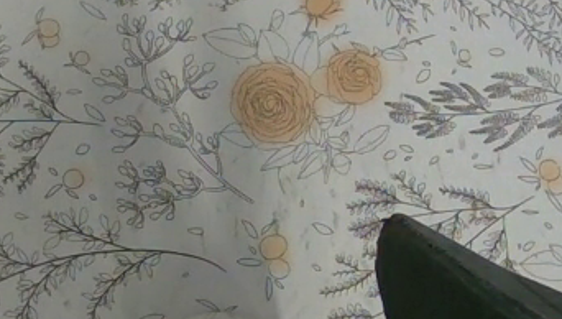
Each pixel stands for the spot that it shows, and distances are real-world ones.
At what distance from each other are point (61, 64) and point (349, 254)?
15.6cm

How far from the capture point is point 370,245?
33.4 cm

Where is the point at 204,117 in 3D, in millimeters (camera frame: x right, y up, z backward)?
(-36, 19, -323)

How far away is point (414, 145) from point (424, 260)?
22.4 centimetres

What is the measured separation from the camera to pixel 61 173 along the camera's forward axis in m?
0.305

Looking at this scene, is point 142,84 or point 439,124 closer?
point 142,84

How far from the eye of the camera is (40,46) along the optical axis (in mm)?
309

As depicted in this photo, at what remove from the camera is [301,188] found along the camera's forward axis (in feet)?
1.080

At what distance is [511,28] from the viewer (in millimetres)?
363

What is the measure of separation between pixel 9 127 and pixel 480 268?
24.3cm

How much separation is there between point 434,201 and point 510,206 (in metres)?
0.037

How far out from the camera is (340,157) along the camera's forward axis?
0.336 metres

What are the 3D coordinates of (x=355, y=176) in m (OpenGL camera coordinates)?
(0.033, -0.008, -0.336)

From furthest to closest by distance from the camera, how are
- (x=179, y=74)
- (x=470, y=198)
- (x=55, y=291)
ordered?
1. (x=470, y=198)
2. (x=179, y=74)
3. (x=55, y=291)

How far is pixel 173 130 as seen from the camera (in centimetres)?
31.9

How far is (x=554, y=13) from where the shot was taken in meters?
0.369

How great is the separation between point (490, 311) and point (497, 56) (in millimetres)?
280

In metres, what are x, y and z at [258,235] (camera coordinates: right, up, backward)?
(-0.011, -0.034, -0.322)

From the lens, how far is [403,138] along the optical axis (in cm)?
34.3

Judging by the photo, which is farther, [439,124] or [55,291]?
[439,124]

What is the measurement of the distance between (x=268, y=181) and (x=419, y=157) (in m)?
0.073

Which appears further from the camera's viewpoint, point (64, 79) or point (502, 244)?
point (502, 244)

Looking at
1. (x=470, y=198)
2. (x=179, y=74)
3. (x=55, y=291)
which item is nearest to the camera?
(x=55, y=291)
